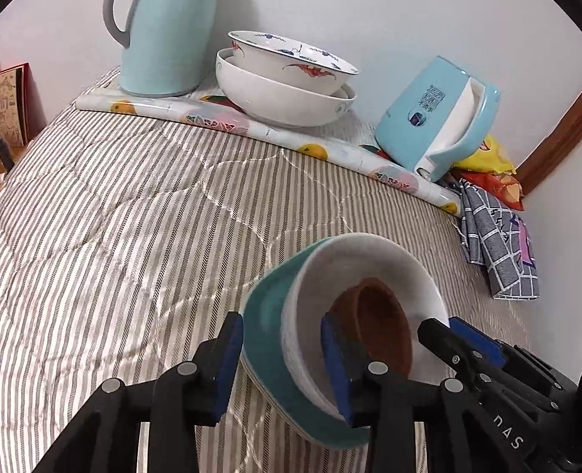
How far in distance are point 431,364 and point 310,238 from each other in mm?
156

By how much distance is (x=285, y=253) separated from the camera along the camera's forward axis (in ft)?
0.755

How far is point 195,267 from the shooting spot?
19.5cm

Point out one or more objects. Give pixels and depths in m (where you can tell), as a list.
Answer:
- blue electric kettle (438, 116): 0.304 m
- white bowl (371, 256): 0.171 m
- teal plate (265, 365): 0.134 m
- small brown bowl (379, 327): 0.159 m
- pale blue thermos jug (168, 28)

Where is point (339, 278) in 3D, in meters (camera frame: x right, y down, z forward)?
(0.032, 0.028, 0.168)

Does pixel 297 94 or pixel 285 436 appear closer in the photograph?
pixel 285 436

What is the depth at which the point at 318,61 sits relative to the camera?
342 mm

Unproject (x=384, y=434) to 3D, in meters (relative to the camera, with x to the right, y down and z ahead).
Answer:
(0.024, 0.048, 0.047)

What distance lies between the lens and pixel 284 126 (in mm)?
297

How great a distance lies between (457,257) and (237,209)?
1.042 ft

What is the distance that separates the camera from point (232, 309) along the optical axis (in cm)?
18.7

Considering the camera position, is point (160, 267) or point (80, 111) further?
point (80, 111)

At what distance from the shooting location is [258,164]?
10.93 inches

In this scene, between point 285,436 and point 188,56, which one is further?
point 188,56

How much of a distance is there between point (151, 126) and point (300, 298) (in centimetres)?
26.8

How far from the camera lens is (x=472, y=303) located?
0.295 metres

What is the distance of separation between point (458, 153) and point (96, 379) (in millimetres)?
445

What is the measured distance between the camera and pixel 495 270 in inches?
11.71
